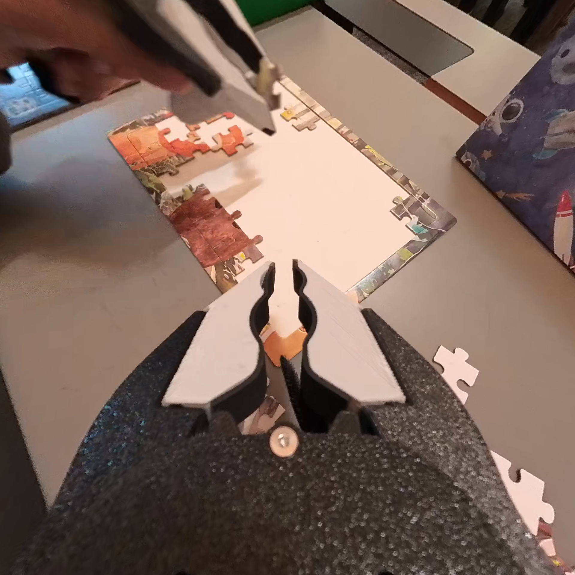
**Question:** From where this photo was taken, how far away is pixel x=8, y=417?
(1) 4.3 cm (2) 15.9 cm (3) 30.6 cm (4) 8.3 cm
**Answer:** 2

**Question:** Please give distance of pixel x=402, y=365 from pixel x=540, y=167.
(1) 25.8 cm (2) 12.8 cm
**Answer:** 1

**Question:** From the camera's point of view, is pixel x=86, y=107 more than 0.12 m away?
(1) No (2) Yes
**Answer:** 2

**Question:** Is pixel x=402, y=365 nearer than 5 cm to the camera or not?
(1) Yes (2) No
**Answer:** 2

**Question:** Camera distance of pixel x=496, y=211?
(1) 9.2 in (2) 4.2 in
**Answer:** 1

